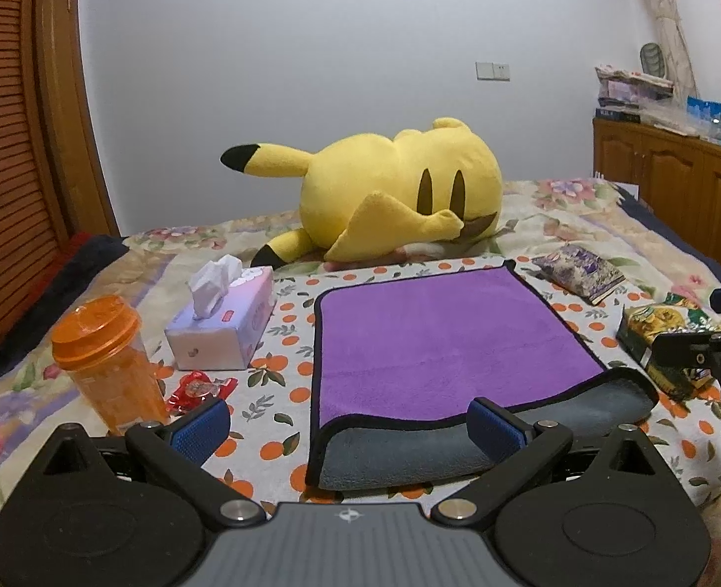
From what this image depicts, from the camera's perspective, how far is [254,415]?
1.068ft

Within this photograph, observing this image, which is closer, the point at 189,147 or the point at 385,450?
the point at 385,450

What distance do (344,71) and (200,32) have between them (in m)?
0.73

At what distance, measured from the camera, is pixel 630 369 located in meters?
0.26

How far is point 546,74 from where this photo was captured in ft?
4.80

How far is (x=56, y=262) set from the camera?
0.64 meters

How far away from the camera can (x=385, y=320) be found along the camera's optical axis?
450mm

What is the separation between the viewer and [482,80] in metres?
1.50

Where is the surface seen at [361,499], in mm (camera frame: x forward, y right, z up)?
(238, 2, -148)

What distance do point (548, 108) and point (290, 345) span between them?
6.045 feet

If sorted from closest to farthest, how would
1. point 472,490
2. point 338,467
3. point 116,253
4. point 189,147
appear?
point 472,490
point 338,467
point 116,253
point 189,147

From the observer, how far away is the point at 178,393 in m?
0.34

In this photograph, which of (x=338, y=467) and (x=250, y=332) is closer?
(x=338, y=467)

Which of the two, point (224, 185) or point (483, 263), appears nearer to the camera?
point (483, 263)

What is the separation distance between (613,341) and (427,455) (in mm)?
276

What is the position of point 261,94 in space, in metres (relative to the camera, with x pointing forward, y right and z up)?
(1.485, -0.448, 0.927)

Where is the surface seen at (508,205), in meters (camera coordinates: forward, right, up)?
(0.881, 0.380, 0.231)

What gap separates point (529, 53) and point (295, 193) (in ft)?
4.60

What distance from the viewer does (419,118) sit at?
5.192ft

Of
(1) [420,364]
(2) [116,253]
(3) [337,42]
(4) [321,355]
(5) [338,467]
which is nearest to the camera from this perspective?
(5) [338,467]

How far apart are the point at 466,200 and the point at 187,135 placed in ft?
4.90

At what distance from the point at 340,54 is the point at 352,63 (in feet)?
0.23

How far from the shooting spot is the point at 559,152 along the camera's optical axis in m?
1.66
